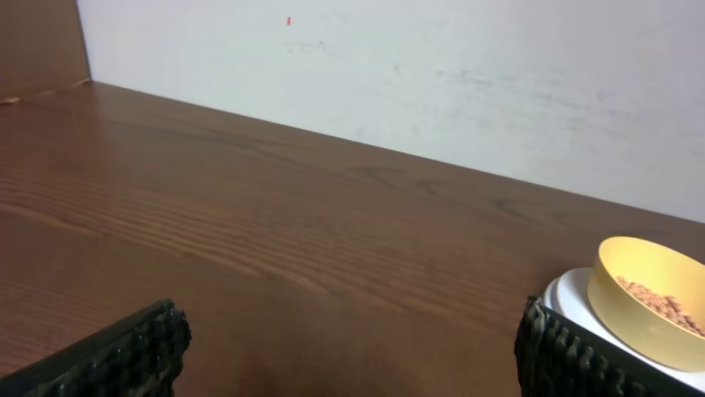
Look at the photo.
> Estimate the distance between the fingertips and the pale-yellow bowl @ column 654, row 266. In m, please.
0.367
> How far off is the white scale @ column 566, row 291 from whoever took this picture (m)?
0.329
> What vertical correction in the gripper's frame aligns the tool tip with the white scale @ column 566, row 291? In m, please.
0.149 down
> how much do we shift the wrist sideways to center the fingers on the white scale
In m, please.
0.196 to the right
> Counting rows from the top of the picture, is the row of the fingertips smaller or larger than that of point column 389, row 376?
smaller
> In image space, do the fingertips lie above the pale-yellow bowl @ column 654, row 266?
no
